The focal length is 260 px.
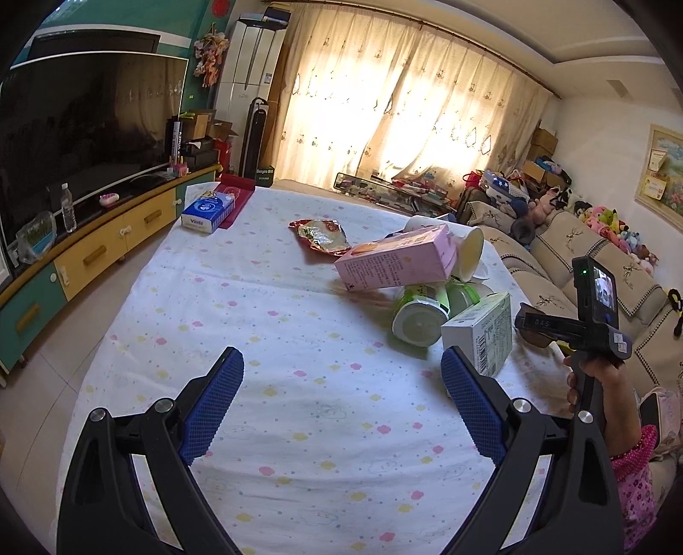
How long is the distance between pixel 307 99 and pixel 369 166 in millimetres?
1036

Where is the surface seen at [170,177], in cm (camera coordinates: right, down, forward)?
(-111.1, -68.6, 137.0)

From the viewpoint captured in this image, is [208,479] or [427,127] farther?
[427,127]

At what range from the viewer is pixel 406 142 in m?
2.497

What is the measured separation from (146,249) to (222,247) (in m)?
1.482

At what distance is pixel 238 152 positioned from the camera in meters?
2.123

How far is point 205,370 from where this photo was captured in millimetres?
177

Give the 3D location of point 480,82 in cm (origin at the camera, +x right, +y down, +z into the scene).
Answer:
(153.2, -215.8, 192.0)

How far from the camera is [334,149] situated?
2603 mm

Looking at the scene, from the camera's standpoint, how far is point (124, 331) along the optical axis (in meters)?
0.174

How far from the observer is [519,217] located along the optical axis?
1954mm

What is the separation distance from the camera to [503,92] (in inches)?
75.19

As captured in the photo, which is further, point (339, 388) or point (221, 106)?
point (221, 106)

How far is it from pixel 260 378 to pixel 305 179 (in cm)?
290.5

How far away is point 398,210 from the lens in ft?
8.083

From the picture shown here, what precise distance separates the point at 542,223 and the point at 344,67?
8.248 ft

